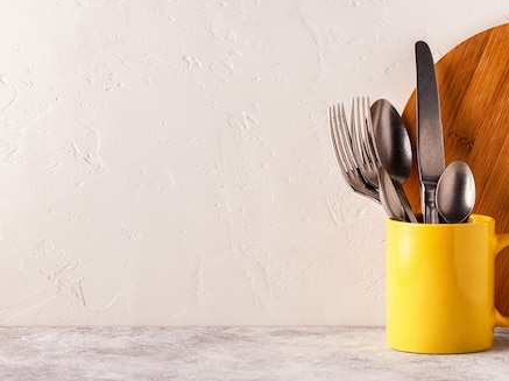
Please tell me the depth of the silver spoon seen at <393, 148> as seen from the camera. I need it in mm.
1034 mm
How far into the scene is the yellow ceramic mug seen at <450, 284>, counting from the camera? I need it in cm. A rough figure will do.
97 cm
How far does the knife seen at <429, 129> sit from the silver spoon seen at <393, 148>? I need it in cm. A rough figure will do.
3 cm
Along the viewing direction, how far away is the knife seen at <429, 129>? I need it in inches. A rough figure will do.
40 in
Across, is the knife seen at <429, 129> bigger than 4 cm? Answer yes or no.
no
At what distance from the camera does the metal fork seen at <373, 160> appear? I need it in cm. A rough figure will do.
102 cm
